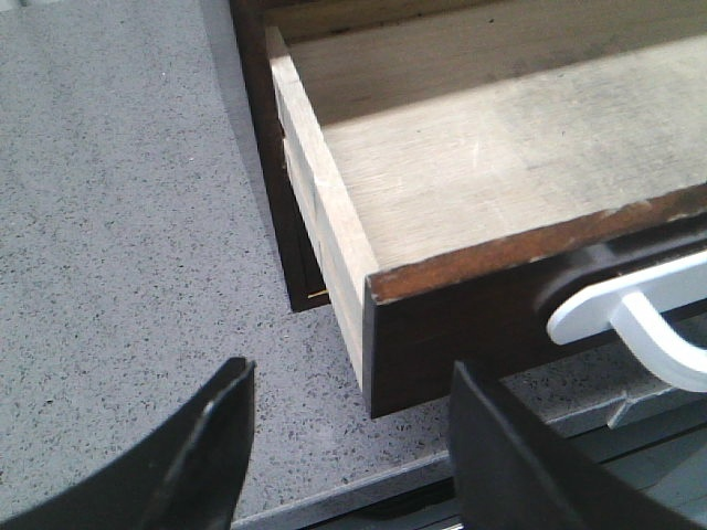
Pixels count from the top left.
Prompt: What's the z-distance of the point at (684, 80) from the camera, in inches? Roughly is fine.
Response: 12 in from the camera.

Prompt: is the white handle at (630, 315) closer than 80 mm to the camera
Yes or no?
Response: No.

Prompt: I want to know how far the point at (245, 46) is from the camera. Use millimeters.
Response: 209 mm from the camera.

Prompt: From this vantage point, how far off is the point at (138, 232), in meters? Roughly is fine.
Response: Approximately 0.40 m.

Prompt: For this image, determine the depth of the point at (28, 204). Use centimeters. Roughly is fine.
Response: The point at (28, 204) sits about 42 cm away.

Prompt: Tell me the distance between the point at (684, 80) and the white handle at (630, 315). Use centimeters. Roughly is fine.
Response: Around 21 cm, point to point.

